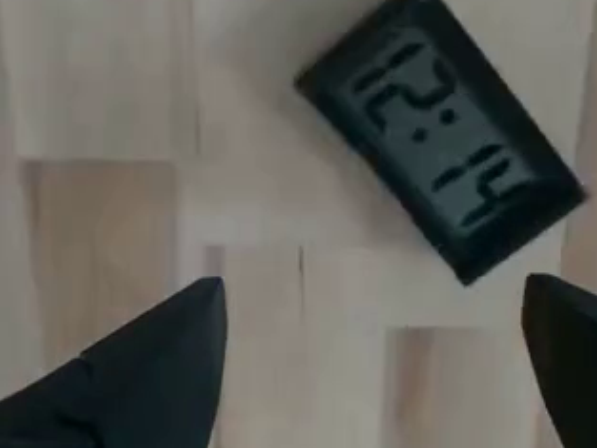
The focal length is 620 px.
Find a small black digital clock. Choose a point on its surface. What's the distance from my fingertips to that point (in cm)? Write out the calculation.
Where the fingertips would meet: at (389, 298), depth ≈ 10.9 cm
Small black digital clock: at (407, 88), depth ≈ 13.0 cm
Ahead = object depth - fingertip depth = 13.0 - 10.9 = 2.1 cm
Right of the fingertips ≈ 0.6 cm
Down from the fingertips ≈ -4.0 cm
Straight-line distance = √(ahead² + right² + down²) = √(2.1² + 0.6² + (-4.0)²) = 4.6 cm
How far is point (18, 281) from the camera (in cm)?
15.5
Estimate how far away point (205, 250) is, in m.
0.153
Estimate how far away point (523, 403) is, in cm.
16.6
